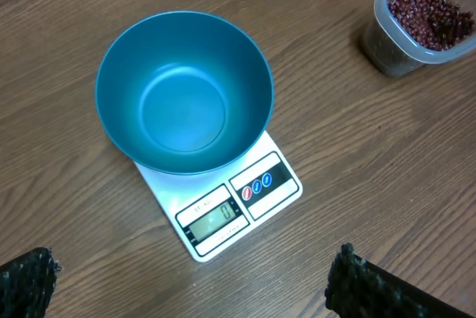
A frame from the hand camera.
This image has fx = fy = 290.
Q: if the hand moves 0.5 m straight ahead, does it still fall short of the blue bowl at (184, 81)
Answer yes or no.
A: no
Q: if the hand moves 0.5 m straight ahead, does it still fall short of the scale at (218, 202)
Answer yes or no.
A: no
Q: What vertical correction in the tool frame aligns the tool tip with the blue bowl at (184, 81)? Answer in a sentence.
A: The gripper-frame vertical offset from the gripper line to the blue bowl at (184, 81) comes out to 0.006 m up.
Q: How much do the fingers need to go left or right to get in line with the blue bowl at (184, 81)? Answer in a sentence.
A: To line the gripper up with the blue bowl at (184, 81), it needs to move 0.015 m to the left.
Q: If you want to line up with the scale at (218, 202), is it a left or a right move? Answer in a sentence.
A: Horizontally, the scale at (218, 202) is offset from the gripper to the right.
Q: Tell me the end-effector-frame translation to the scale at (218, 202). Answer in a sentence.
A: The TCP reaches the scale at (218, 202) after a tool-frame translation of 0.024 m to the right, 0.114 m down and 0.205 m forward.
